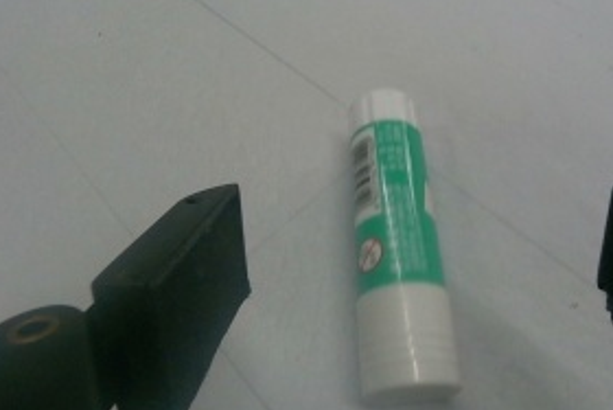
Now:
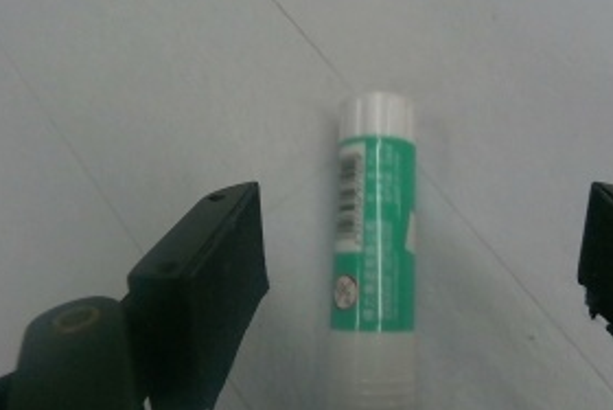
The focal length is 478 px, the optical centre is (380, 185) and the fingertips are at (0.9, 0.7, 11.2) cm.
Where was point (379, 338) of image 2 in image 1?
[410, 288]
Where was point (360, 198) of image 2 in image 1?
[374, 170]
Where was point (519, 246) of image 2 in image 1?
[540, 221]
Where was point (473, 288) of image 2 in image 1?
[502, 265]
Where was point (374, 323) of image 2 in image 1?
[402, 274]
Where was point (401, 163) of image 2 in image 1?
[410, 142]
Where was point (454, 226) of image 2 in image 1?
[471, 211]
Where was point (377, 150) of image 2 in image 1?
[386, 130]
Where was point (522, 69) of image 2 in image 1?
[508, 82]
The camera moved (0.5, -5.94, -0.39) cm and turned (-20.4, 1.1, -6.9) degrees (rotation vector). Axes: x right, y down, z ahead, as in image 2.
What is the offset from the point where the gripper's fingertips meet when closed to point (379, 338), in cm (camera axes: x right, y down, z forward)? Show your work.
Same point in image 1: (410, 288)
Lens distortion: small
Without the rotation = (410, 288) rotated by (20.4, -1.1, 6.9) degrees = (398, 118)
Parallax in y = 118 - 338 = -220 px
Pixels from centre = 118 - 185 = -67 px
Depth = (focal length × move down - pixels from centre × move ahead) / parallax = (478 × (-5.94) - (-67) × (-0.39)) / (-220) = (-2839.32 - 26.13) / (-220) = -2865.45 / (-220) = 13.0 cm
Right of the camera = (x - centre x) × depth / focal length = (379 - 380) × 13.0 / 478 = 0.0 cm
Down from the camera = (y - centre y) × depth / focal length = (338 - 185) × 13.0 / 478 = 4.2 cm
From the fingertips = (right, down, depth) - fingertips = (0.0, 4.2, 13.0) - (0.9, 0.7, 11.2) = (-0.9, 3.5, 1.8) cm
Between the fingers? no
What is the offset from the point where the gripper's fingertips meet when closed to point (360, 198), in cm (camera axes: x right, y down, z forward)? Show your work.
Same point in image 1: (374, 170)
Lens distortion: small
Without the rotation = (374, 170) rotated by (20.4, -1.1, 6.9) degrees = (377, -11)
Parallax in y = -11 - 198 = -209 px
Pixels from centre = -11 - 185 = -196 px
Depth = (focal length × move down - pixels from centre × move ahead) / parallax = (478 × (-5.94) - (-196) × (-0.39)) / (-209) = (-2839.32 - 76.44) / (-209) = -2915.76 / (-209) = 14.0 cm
Right of the camera = (x - centre x) × depth / focal length = (360 - 380) × 14.0 / 478 = -0.6 cm
Down from the camera = (y - centre y) × depth / focal length = (198 - 185) × 14.0 / 478 = 0.4 cm
From the fingertips = (right, down, depth) - fingertips = (-0.6, 0.4, 14.0) - (0.9, 0.7, 11.2) = (-1.5, -0.3, 2.8) cm
Between the fingers? no
